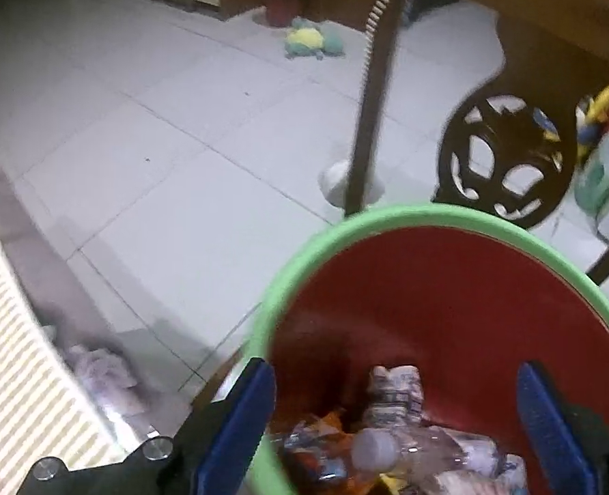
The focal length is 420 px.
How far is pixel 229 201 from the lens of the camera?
131.7cm

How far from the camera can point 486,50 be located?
2.028 metres

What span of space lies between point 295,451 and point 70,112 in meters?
1.918

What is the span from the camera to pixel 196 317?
1078mm

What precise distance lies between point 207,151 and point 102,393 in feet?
4.325

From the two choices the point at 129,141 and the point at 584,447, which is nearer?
the point at 584,447

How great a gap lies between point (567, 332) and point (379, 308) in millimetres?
138

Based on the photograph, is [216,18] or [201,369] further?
[216,18]

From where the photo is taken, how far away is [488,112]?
16.47 inches

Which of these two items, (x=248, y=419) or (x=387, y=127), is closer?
(x=248, y=419)

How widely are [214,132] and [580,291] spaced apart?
1.467 metres

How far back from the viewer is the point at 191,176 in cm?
138.7

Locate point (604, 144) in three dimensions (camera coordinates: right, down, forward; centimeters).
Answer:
(104.8, -38.9, 118.8)

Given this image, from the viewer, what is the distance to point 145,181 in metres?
1.376

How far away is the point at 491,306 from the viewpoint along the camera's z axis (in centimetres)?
28.7

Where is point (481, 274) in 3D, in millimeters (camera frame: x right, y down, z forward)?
(124, 19, 276)

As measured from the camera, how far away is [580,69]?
0.327 m

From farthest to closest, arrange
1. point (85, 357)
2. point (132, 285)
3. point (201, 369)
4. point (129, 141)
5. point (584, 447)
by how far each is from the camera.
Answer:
1. point (129, 141)
2. point (132, 285)
3. point (201, 369)
4. point (85, 357)
5. point (584, 447)

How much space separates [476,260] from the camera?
0.271 m

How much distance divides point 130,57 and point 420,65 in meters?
1.498

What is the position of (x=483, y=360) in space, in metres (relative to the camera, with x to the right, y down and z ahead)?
(0.147, 0.095, 0.318)

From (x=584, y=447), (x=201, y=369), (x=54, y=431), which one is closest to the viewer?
(x=584, y=447)

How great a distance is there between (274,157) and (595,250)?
117.5 centimetres
